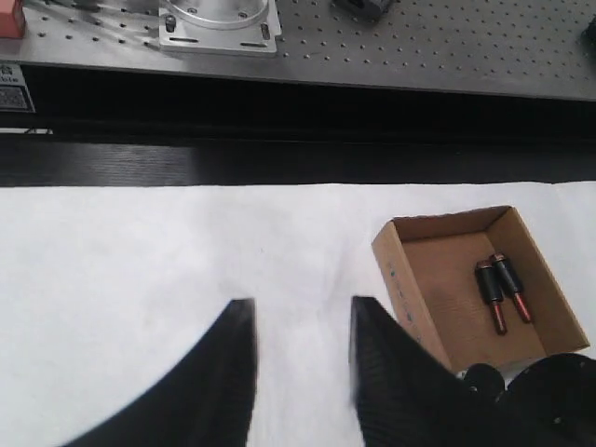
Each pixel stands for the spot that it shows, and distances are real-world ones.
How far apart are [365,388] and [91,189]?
16.16 inches

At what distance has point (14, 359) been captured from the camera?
1.172ft

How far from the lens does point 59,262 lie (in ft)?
1.32

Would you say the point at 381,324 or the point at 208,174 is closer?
the point at 381,324

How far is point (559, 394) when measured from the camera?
0.29 m

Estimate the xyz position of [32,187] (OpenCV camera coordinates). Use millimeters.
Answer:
(-252, -15, 439)

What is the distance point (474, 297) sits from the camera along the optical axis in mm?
468

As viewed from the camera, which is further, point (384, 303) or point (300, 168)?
point (300, 168)

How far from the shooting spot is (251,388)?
0.11 metres

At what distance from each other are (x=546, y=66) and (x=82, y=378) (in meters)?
0.62

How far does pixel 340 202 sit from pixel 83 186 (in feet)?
0.85

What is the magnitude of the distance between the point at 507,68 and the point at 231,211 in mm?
391

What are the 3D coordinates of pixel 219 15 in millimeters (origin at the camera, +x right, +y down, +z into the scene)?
(-95, -226, 554)

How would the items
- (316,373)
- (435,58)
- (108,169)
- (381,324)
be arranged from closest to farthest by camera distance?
(381,324), (316,373), (108,169), (435,58)

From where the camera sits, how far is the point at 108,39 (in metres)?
0.51

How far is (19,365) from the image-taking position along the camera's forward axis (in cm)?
35.6

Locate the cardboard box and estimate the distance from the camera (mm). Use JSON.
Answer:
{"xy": [408, 279], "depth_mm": 415}

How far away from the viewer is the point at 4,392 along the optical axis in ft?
1.13
